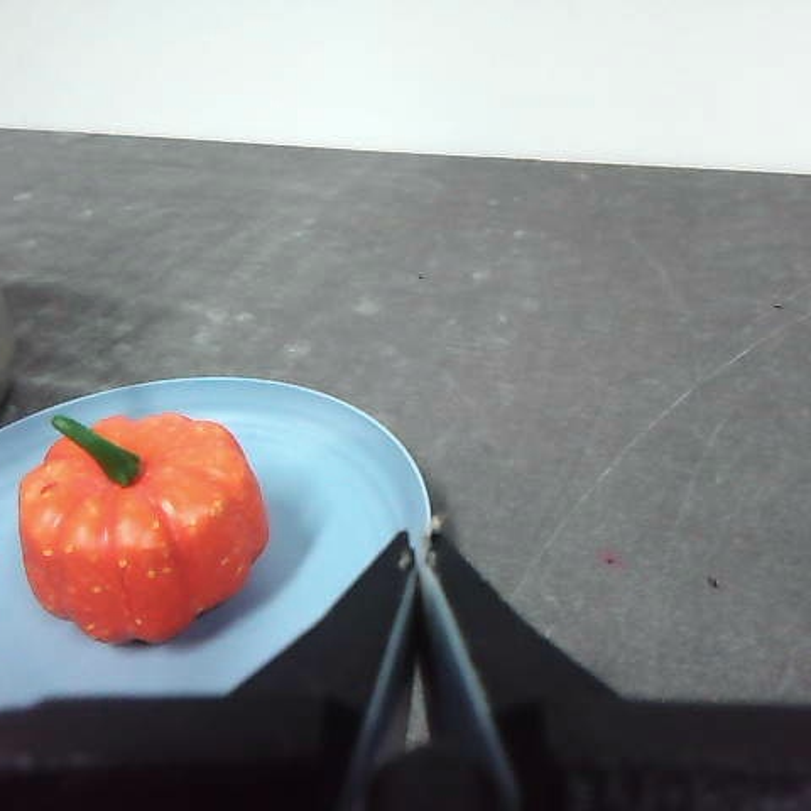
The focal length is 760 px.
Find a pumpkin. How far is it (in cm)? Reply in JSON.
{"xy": [141, 511], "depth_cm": 23.8}
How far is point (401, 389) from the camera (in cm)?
39.6
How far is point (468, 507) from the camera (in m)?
0.319
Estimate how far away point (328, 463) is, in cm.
33.4
